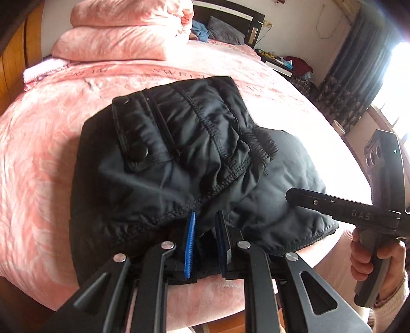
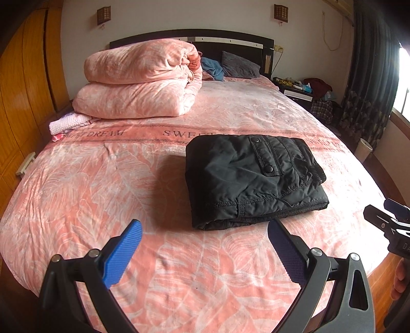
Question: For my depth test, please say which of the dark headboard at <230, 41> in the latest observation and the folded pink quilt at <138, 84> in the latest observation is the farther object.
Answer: The dark headboard

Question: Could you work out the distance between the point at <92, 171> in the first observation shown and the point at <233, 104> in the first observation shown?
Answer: 18.2 centimeters

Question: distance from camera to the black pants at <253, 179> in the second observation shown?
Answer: 30.2 centimeters

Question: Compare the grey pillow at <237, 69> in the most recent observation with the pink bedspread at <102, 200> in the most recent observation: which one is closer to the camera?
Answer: The pink bedspread

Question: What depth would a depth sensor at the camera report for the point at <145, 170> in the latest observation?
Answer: 40.2 centimeters

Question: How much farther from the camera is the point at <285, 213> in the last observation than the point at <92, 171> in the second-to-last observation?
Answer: 15.5 centimeters

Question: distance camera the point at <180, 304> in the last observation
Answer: 19.2 centimeters

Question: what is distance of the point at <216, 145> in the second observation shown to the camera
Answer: 35.0 centimeters

